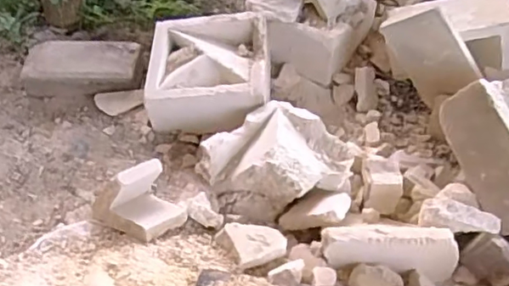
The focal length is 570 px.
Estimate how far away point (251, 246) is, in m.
0.775
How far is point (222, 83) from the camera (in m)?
0.945
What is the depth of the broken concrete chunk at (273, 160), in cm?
86.2
